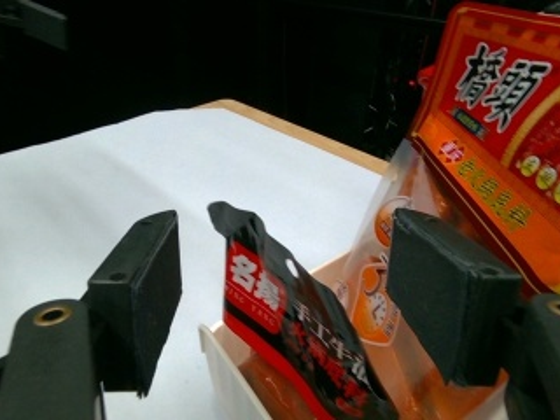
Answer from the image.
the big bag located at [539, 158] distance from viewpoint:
6 inches
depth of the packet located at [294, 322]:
7 inches
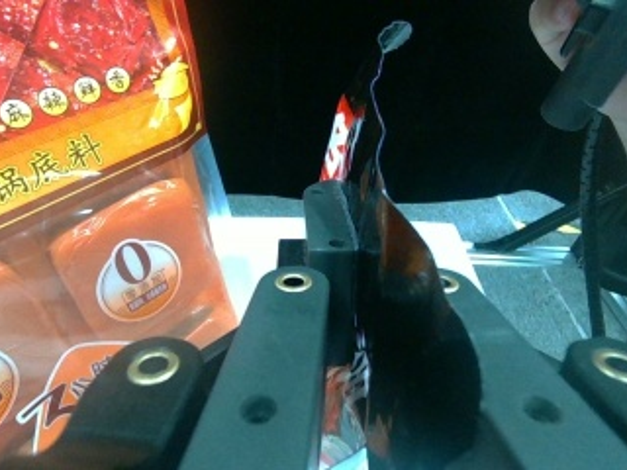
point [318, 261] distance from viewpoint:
4 inches
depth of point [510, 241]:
50 inches
